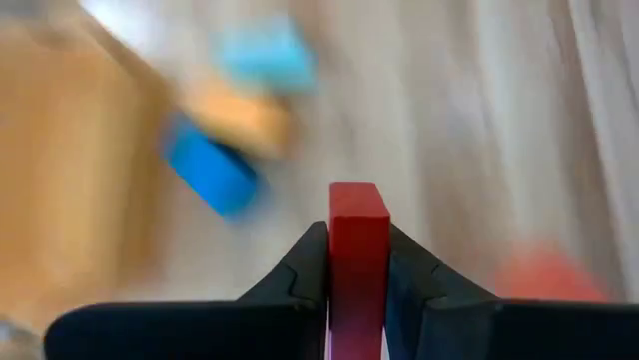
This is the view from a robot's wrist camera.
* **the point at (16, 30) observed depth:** 22 cm
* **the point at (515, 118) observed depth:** 17 cm
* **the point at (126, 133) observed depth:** 27 cm
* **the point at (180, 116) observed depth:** 24 cm
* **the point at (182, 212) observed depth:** 24 cm
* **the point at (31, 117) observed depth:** 25 cm
